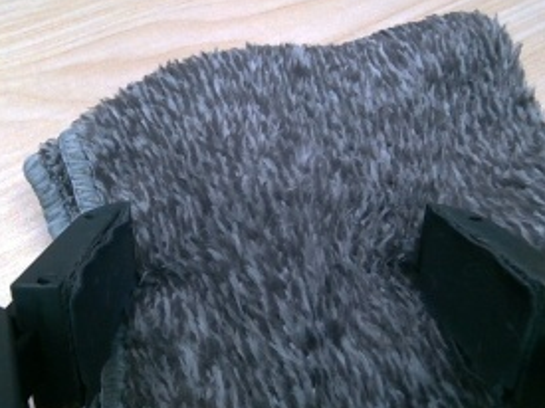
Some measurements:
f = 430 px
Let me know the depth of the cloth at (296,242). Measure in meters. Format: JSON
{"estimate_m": 0.09}
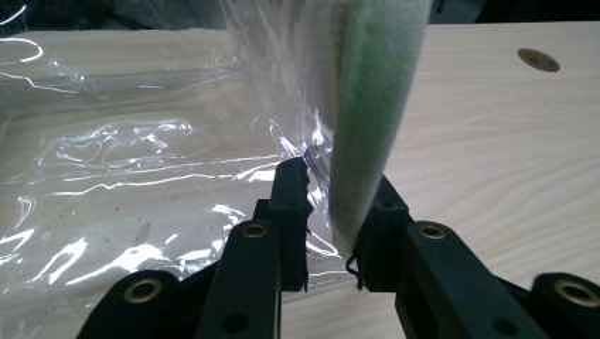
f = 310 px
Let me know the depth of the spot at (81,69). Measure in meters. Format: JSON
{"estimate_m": 0.25}
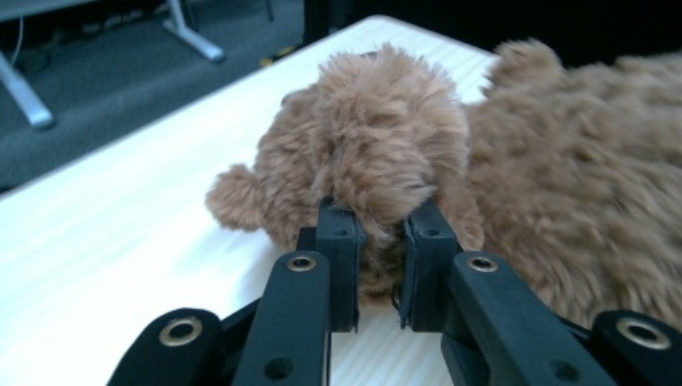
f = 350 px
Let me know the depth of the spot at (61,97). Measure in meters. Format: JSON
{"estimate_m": 1.45}
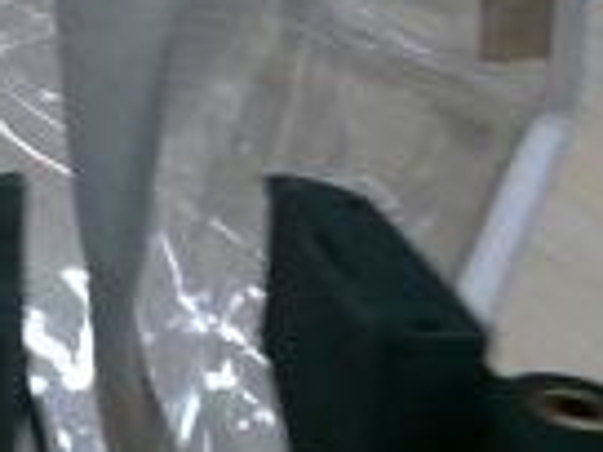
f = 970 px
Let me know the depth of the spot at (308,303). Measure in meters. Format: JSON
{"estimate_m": 0.09}
